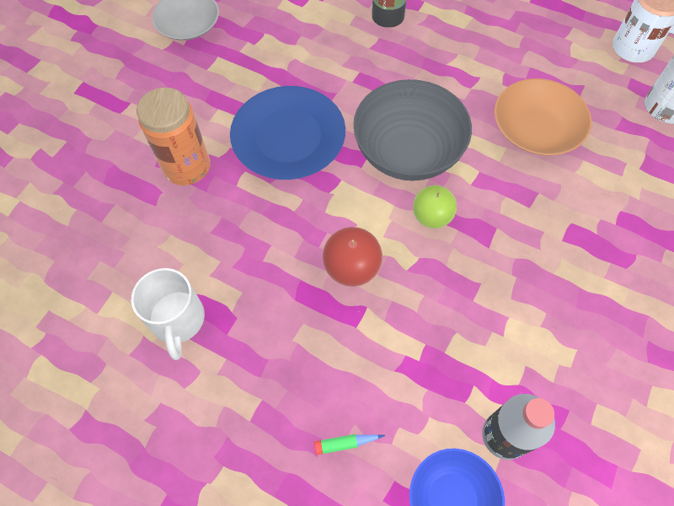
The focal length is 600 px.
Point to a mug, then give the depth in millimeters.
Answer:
(165, 304), 847 millimeters

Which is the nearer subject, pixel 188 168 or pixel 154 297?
pixel 154 297

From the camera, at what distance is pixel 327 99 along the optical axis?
3.247ft

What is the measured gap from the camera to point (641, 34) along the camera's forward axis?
0.981 metres

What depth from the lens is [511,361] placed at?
80.9cm

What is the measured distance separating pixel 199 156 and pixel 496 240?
0.462m

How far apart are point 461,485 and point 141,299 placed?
47.5 cm

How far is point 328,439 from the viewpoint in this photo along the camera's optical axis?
29.68 inches

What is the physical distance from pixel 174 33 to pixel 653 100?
824 millimetres

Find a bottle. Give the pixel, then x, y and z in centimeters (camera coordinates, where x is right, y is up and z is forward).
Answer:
(519,427), at (19.9, -19.0, 65.2)

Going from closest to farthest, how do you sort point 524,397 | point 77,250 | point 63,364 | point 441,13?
1. point 524,397
2. point 63,364
3. point 77,250
4. point 441,13

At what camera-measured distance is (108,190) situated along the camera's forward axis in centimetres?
93.5

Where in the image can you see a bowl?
(412,129)

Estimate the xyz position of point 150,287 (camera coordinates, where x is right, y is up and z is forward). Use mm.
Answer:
(-253, -47, 809)

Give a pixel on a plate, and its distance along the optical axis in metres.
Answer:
(287, 132), 0.975 metres

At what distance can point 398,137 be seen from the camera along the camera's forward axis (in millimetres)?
969

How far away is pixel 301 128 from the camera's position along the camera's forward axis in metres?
0.978

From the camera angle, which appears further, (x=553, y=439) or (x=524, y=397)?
(x=553, y=439)

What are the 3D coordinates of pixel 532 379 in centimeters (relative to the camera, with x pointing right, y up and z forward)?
(26.2, -16.9, 79.8)

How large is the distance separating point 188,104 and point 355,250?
0.311 metres

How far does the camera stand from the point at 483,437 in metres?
0.763
